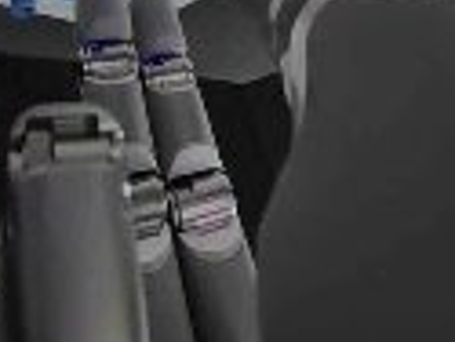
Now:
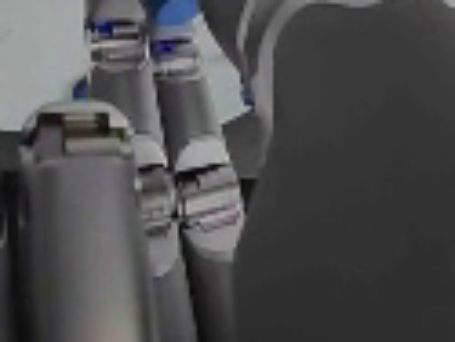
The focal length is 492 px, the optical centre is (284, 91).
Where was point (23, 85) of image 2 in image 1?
out of view
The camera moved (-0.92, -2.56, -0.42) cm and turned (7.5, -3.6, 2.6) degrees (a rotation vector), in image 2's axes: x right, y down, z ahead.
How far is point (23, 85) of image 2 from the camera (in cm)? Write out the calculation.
In image 1: out of view, so can't triangulate
Estimated depth ≈ 23.7 cm
